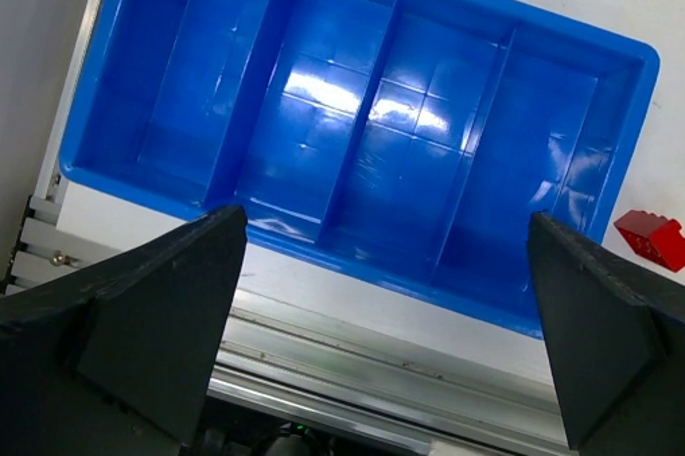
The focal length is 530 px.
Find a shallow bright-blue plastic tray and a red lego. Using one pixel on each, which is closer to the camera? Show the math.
Shallow bright-blue plastic tray: at (390, 110), depth ≈ 41.2 cm
Red lego: at (656, 238), depth ≈ 35.6 cm
Comparison: 35.6 < 41.2
Answer: red lego
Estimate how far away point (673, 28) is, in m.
0.41
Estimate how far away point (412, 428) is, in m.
0.43
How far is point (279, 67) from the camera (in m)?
0.41
